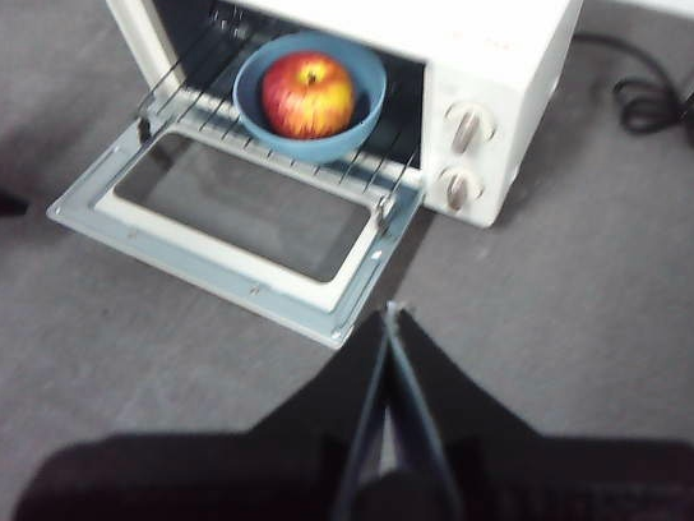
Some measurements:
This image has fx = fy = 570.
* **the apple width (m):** 0.073
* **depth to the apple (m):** 0.435
